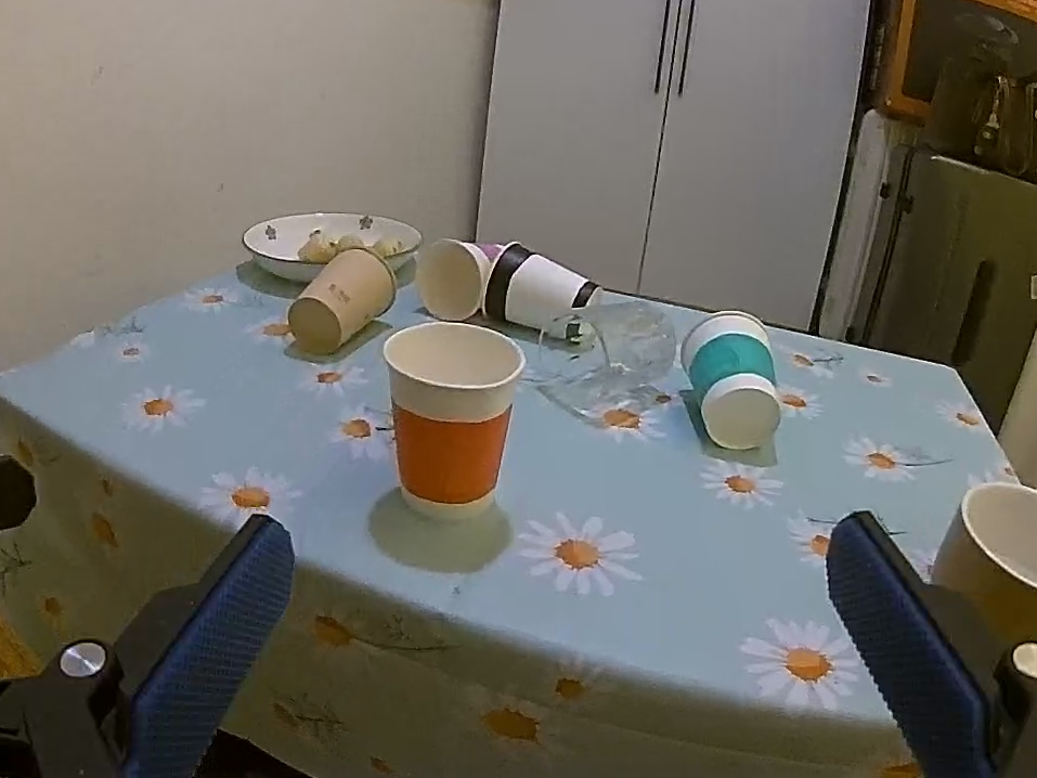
To slip past the tan mug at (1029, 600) without contact, should the gripper travel along the right or left part of the frame? Answer: left
Scrolling through this picture from its lower end, which of the teal-banded cup or the tan mug do you come across first? Answer: the tan mug
If the image were flipped left-to-right, on which side of the tan mug would the teal-banded cup be, right or left? Answer: right
Someone directly in front of the camera, looking back at it, wants to face the teal-banded cup. Should they turn left or right? Answer: left
Once the picture is rotated 180 degrees, which would have the larger top-origin y pixel value, the teal-banded cup or the tan mug? Answer: the teal-banded cup
